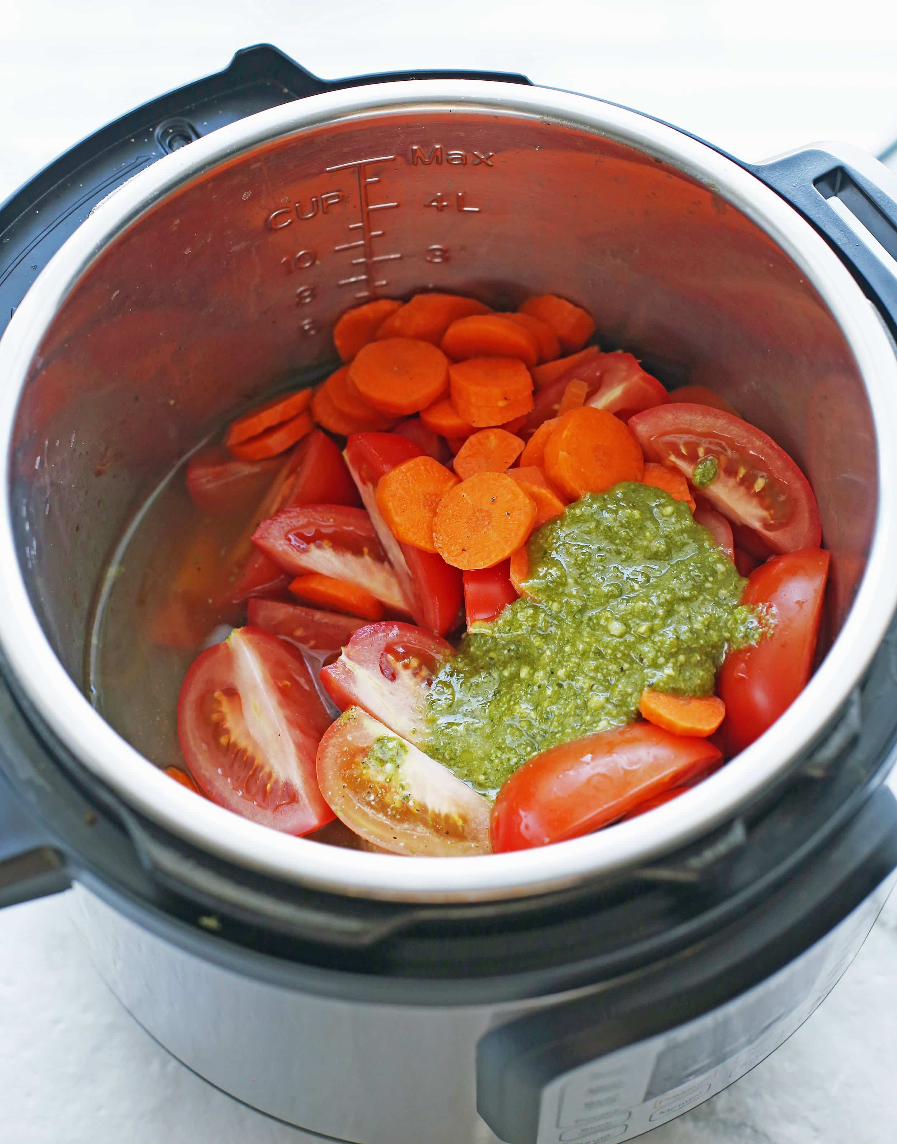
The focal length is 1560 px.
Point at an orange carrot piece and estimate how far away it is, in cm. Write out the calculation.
Pixel: (429, 316)
Edge pixels: (376, 332), (480, 302)
Size in pixels = sqrt((480 - 376)**2 + (332 - 302)**2) = 108 px
Actual size ~ 3.7 cm
Distance = focal length * actual size / size in pixels = 1560 * 3.7 / 108 = 53.4 cm
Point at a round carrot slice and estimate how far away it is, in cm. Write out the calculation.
Pixel: (482, 521)
Edge pixels: (440, 552), (523, 491)
Size in pixels = sqrt((523 - 440)**2 + (552 - 491)**2) = 103 px
Actual size ~ 3.3 cm
Distance = focal length * actual size / size in pixels = 1560 * 3.3 / 103 = 50.0 cm
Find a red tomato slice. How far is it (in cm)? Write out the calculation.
Pixel: (593, 782)
Edge pixels: (492, 824), (705, 739)
Size in pixels = sqrt((705 - 492)**2 + (824 - 739)**2) = 229 px
Actual size ~ 6.1 cm
Distance = focal length * actual size / size in pixels = 1560 * 6.1 / 229 = 41.6 cm
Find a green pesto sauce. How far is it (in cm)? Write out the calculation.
Pixel: (591, 634)
Edge pixels: (435, 757), (712, 538)
Size in pixels = sqrt((712 - 435)**2 + (757 - 538)**2) = 353 px
Actual size ~ 10.6 cm
Distance = focal length * actual size / size in pixels = 1560 * 10.6 / 353 = 46.8 cm
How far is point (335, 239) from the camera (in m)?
0.51
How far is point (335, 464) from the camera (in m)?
0.53
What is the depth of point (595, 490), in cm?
49.7
